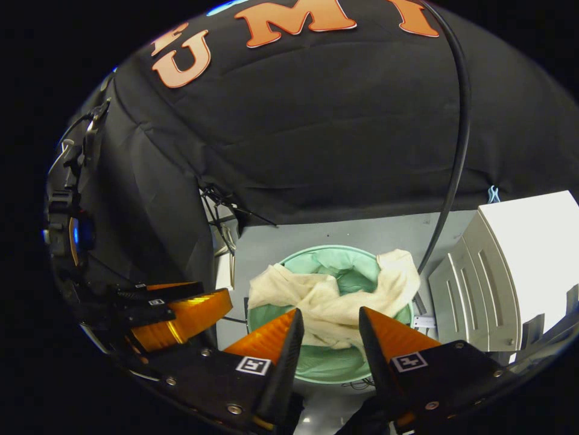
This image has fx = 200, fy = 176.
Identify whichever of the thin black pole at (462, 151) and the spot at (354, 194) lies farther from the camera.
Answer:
The spot at (354, 194).
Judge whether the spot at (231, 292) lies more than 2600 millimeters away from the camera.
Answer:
No.
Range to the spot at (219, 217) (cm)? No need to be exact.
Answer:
129 centimeters.
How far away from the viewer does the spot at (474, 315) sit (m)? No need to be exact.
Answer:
0.25 meters.
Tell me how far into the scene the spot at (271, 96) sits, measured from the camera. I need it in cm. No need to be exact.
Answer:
56 centimeters.
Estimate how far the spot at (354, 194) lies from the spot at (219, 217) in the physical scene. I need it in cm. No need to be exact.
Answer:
91 centimeters.
